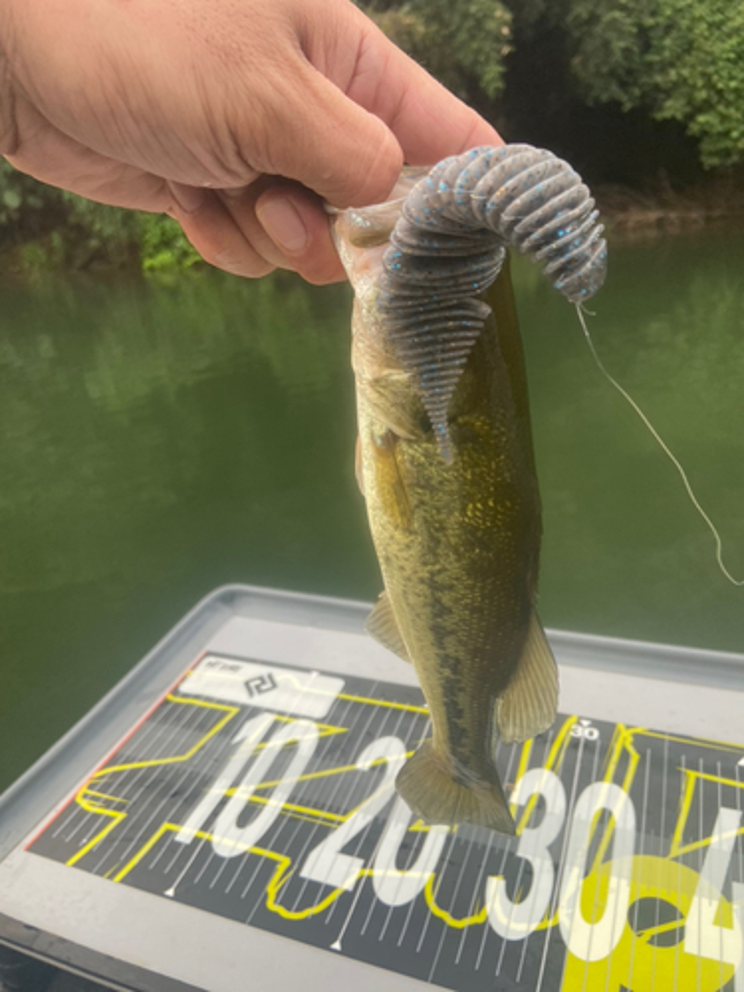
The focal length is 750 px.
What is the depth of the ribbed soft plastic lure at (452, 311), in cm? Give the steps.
Edges: (569, 164), (396, 357)
Physical size ≈ 6.7 cm
Size in pixels = √((569 - 396)² + (357 - 164)²) = 259 px
Depth = focal length · physical size / size in pixels = 750 · 6.7 / 259 = 19.4 cm
